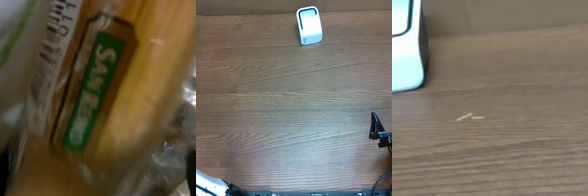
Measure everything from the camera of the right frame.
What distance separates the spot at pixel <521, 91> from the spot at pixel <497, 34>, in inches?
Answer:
Just about 6.6 inches.
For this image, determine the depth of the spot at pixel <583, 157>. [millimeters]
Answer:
387 millimeters from the camera.
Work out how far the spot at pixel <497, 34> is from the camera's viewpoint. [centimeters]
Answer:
Approximately 63.4 centimeters.
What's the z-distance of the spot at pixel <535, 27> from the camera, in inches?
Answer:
Looks like 24.9 inches.
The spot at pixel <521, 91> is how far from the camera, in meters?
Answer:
0.491 meters or so.
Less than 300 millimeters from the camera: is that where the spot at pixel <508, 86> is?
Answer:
no
